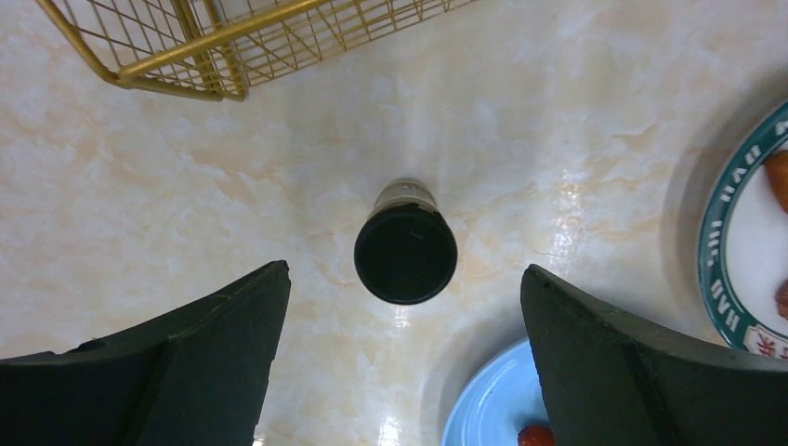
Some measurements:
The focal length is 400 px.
Is it necessary for the green-rimmed plate near (742, 246) to move right to become aligned with the motionless gripper? Return a boolean. False
Would a straight-line move of 400 mm from the gripper's fingertips be too short to reach the blue plate near (499, 406)? Return a boolean. False
In the image, does the blue plate near (499, 406) appear up or down from the green-rimmed plate near (742, 246)? Down.
Please state whether the blue plate near (499, 406) is down or up from the black-lidded jar near (406, 245) in the image frame. Down.
If someone dragged the black-lidded jar near (406, 245) to the green-rimmed plate near (742, 246), would that drag bring the object closer to the camera or farther from it? Farther.
To end up at the green-rimmed plate near (742, 246), should the black-lidded jar near (406, 245) be nudged left or right? Right.
